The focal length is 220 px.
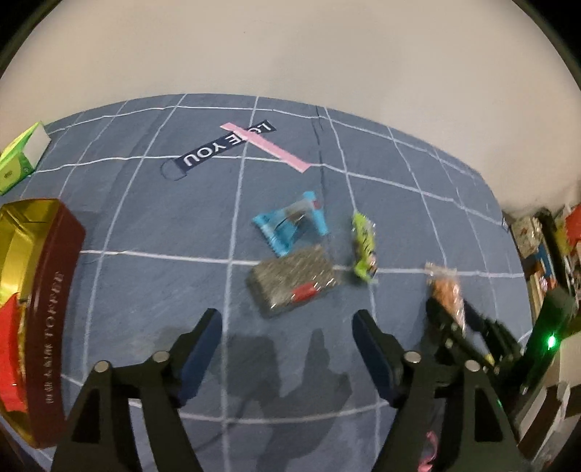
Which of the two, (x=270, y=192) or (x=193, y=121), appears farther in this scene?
(x=193, y=121)

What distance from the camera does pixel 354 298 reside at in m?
0.185

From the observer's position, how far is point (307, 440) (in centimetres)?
12.4

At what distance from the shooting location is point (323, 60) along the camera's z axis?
0.251 metres

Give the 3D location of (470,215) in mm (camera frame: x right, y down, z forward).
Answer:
(327, -61, 294)

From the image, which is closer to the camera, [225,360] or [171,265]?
[225,360]

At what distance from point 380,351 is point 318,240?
13.7 cm

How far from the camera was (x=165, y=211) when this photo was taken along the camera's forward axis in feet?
0.610

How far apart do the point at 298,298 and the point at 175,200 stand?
0.148 metres

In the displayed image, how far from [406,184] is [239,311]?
0.272 metres

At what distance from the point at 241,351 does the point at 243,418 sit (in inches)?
2.11

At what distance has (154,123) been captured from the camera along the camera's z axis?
0.239 metres

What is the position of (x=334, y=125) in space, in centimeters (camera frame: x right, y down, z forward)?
(7.4, -19.3, 30.1)

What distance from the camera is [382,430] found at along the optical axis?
5.25 inches

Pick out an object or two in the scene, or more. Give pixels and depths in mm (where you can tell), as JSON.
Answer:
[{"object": "red band", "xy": [306, 293]}, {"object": "desk", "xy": [145, 225], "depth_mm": 176}]

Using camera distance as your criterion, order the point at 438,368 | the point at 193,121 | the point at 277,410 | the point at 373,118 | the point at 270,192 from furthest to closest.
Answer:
the point at 373,118, the point at 193,121, the point at 270,192, the point at 277,410, the point at 438,368

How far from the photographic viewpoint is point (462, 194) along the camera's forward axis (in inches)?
12.41

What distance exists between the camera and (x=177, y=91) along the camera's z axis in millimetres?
278
